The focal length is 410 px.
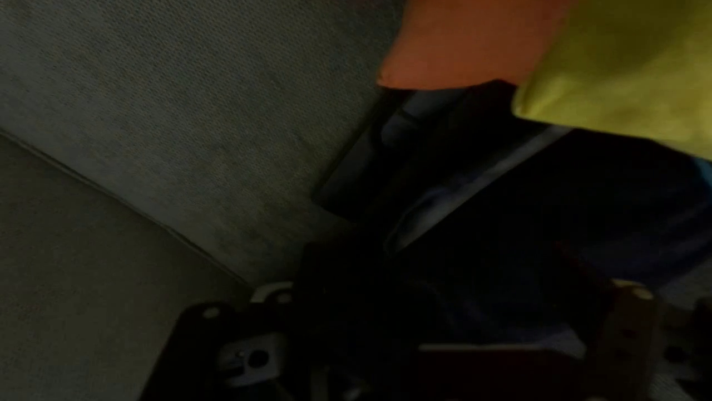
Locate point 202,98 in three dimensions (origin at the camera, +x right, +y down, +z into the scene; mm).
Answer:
(-124, -83, 323)

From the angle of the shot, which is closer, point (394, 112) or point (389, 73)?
point (389, 73)

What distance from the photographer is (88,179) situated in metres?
0.362

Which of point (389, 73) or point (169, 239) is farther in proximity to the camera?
point (169, 239)

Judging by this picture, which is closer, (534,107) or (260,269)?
(534,107)

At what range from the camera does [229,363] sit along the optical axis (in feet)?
0.351

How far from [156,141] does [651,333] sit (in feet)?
1.158

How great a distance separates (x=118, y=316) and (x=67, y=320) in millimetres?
37

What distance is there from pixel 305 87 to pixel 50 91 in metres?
0.193

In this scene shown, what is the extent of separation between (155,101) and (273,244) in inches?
6.88

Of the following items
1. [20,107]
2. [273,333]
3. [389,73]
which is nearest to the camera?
[273,333]

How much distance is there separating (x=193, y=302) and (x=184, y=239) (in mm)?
63

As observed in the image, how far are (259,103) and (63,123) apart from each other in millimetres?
157

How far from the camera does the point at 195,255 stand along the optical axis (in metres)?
0.425

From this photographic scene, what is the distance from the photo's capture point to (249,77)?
316 mm

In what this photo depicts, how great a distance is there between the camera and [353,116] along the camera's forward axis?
341 mm

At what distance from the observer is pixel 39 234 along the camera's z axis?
320mm

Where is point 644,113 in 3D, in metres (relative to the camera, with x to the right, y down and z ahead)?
(0.090, -0.028, 0.128)

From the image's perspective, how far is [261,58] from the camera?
0.309 metres

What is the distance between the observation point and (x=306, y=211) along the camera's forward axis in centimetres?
39.6

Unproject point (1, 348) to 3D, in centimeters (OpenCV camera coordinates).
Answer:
(-24.0, 9.8, 27.5)

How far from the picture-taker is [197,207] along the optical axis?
0.388 meters

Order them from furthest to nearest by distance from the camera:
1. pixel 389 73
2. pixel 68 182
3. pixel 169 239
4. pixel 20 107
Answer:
pixel 169 239 → pixel 68 182 → pixel 20 107 → pixel 389 73
